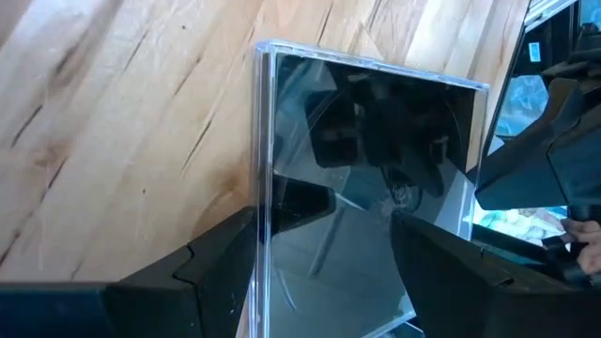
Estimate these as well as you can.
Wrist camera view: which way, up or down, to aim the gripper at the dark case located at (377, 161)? Judging by the wrist camera, the tool tip reaches alignment with the dark case located at (377, 161) by moving up.
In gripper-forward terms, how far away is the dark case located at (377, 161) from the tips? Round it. To be level with the dark case located at (377, 161), the gripper must still advance 4 centimeters.
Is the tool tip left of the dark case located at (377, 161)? Yes.
